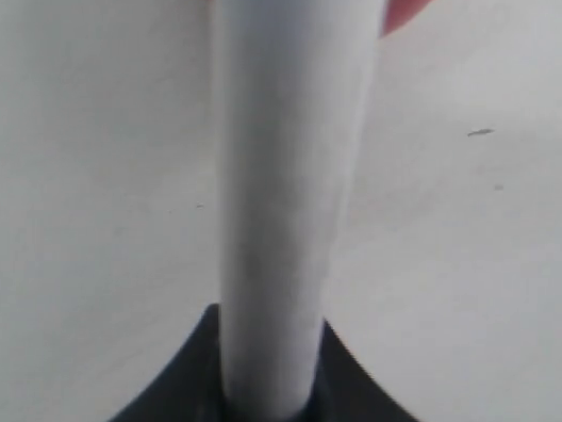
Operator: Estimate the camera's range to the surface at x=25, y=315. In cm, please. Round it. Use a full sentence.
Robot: Along the camera's viewing axis, the surface at x=25, y=315 is 31 cm out.
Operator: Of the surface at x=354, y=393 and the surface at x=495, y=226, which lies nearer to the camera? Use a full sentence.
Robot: Of the surface at x=354, y=393 and the surface at x=495, y=226, nearest the camera position is the surface at x=354, y=393.
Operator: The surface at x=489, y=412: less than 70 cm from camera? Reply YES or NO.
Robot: YES.
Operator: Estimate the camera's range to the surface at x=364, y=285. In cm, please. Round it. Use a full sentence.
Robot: In this image, the depth of the surface at x=364, y=285 is roughly 31 cm.
